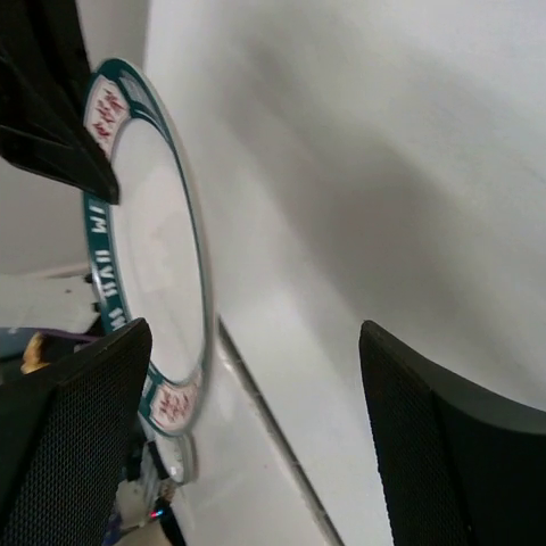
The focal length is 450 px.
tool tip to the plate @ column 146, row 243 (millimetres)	127
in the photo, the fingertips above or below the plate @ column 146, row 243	below
